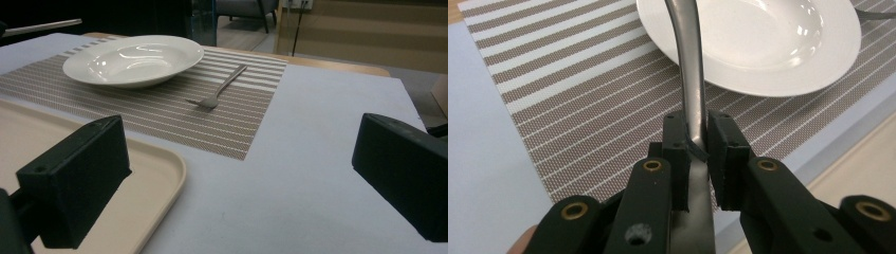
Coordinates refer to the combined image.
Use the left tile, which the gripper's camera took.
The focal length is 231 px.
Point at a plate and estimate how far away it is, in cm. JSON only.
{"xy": [131, 58], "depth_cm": 42.2}
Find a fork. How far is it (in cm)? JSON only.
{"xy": [219, 92], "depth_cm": 33.9}
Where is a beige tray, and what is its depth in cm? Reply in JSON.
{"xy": [153, 175], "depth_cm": 20.8}
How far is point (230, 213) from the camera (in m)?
0.18
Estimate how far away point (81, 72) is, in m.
0.34
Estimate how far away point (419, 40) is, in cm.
124.4
